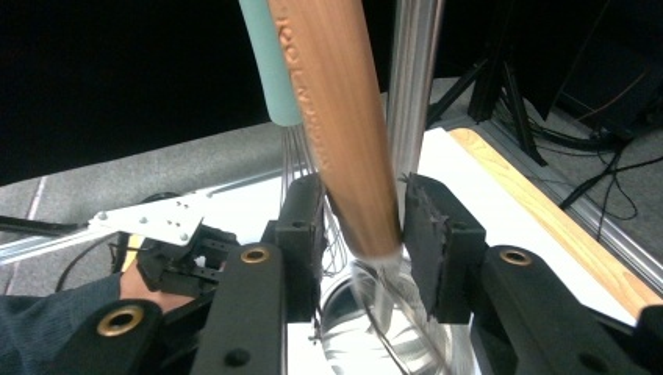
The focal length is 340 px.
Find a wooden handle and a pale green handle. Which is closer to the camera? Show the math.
Wooden handle: pixel (321, 25), depth ~ 7.8 cm
Pale green handle: pixel (274, 77), depth ~ 14.3 cm
Compare the depths: 7.8 < 14.3
Closer to the camera: wooden handle
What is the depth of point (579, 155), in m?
1.378
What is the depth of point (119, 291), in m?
0.343
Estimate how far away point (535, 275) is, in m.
0.063
